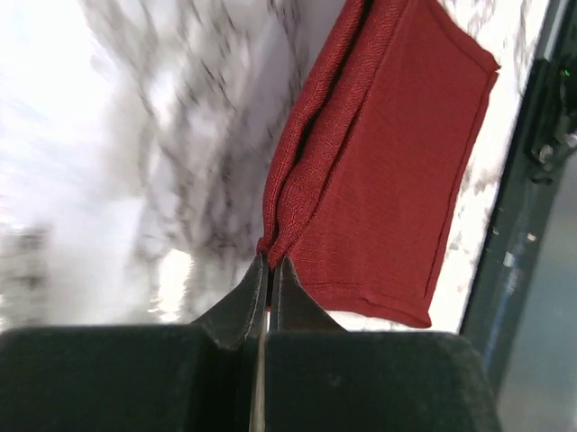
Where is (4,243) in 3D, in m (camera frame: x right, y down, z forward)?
(-0.122, 0.010, 0.148)

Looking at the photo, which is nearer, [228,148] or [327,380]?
[327,380]

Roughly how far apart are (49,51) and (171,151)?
0.210 ft

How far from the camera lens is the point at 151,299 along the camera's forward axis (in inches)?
7.34

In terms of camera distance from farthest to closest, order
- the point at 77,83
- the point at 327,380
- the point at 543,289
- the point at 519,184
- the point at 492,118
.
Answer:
the point at 543,289
the point at 519,184
the point at 492,118
the point at 77,83
the point at 327,380

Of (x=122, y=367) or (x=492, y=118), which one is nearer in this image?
(x=122, y=367)

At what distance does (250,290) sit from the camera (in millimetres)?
101

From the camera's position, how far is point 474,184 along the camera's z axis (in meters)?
0.35

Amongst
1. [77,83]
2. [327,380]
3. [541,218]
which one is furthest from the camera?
[541,218]

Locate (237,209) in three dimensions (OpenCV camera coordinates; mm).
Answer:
(-31, -6, 207)

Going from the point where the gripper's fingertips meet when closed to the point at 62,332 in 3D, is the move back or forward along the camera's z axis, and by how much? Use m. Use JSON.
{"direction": "back", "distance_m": 0.116}

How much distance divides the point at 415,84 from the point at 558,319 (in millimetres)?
486

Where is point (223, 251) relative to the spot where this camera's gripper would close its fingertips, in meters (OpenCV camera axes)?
(-0.033, -0.001, 0.057)

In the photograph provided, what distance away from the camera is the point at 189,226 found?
192 mm

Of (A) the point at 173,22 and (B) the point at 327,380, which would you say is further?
(A) the point at 173,22

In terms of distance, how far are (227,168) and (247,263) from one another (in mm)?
58

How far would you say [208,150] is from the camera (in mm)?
192

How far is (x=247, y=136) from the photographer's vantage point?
204 millimetres

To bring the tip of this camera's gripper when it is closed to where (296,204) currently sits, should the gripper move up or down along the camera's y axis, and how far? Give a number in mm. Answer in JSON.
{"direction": "up", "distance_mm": 26}

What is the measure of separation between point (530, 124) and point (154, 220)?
1.361 feet

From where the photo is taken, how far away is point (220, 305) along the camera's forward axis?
0.09 metres

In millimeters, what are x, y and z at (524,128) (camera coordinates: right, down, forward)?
(260, -103, 389)

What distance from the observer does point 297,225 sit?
0.520ft

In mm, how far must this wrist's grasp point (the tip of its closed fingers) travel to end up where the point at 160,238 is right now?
72

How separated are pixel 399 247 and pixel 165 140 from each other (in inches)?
7.67

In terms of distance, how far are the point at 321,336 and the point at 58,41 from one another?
177 millimetres

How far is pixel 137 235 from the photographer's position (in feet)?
0.58
